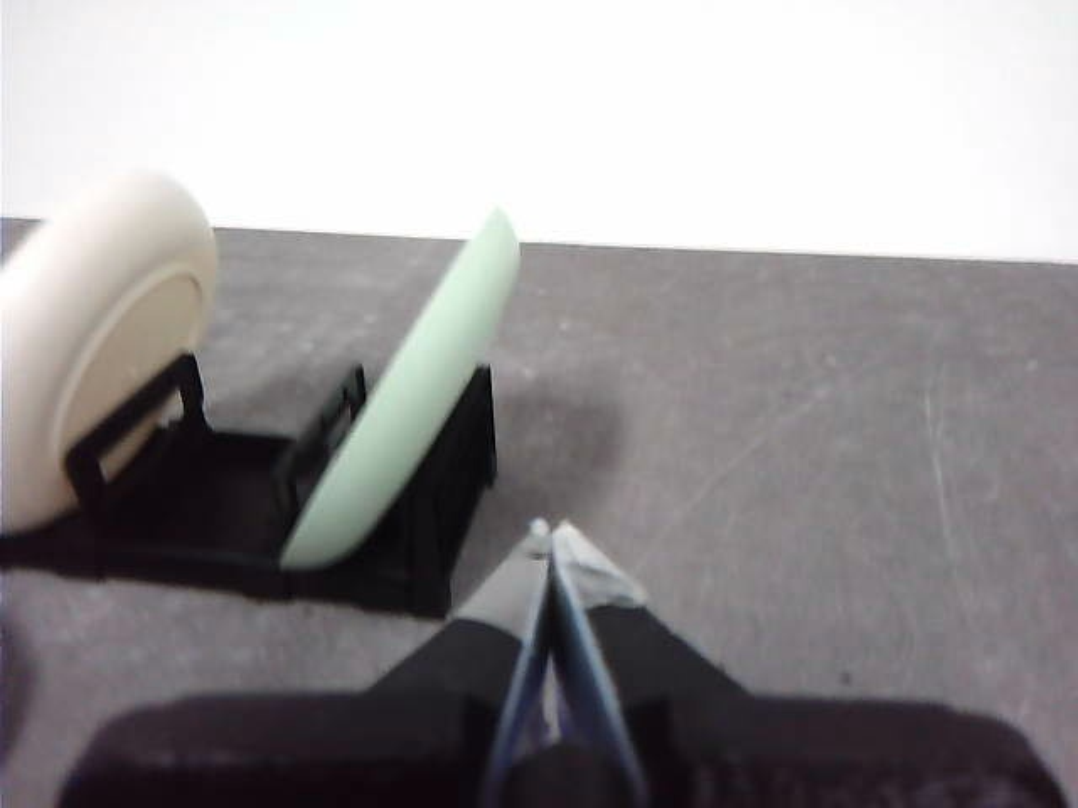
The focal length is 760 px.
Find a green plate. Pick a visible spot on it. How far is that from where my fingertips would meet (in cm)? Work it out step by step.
Where the fingertips would meet: pixel (551, 547), depth ≈ 13.4 cm
Green plate: pixel (413, 396), depth ≈ 27.5 cm
Ahead = object depth - fingertip depth = 27.5 - 13.4 = 14.1 cm
Right of the fingertips ≈ -5.0 cm
Down from the fingertips ≈ -2.8 cm
Straight-line distance = sqrt(ahead^2 + right^2 + down^2) = sqrt(14.1^2 + (-5.0)^2 + (-2.8)^2) = 15.2 cm
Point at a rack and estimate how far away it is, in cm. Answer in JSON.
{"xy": [406, 539], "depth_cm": 34.4}
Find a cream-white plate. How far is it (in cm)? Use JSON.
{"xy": [101, 322], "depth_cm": 32.8}
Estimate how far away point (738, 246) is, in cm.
77.2
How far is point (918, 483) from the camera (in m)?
0.449
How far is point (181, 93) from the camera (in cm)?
76.4
